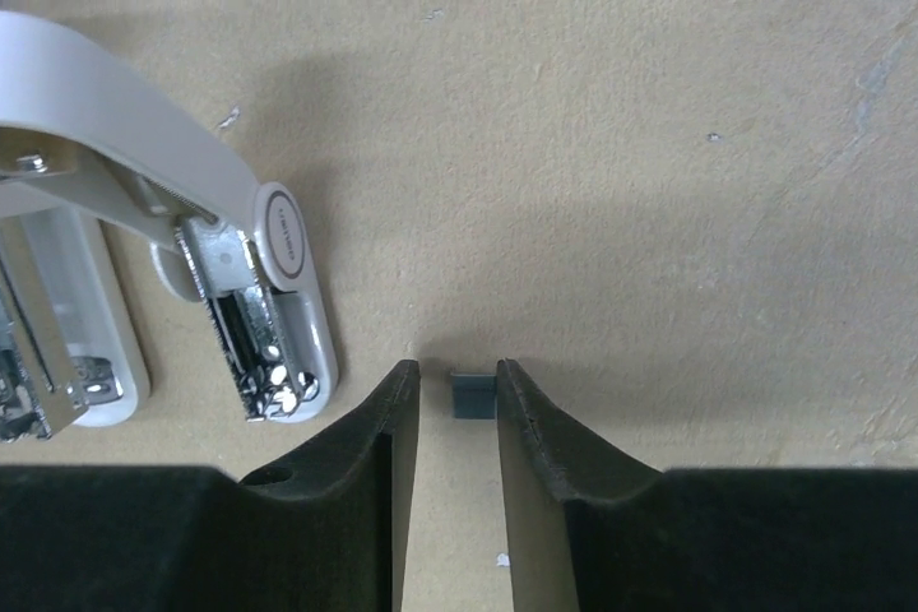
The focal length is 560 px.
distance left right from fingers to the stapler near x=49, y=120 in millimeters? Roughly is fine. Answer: 53 mm to the left.
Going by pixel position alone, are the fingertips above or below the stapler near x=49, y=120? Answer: Below.
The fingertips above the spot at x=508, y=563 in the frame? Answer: Yes.
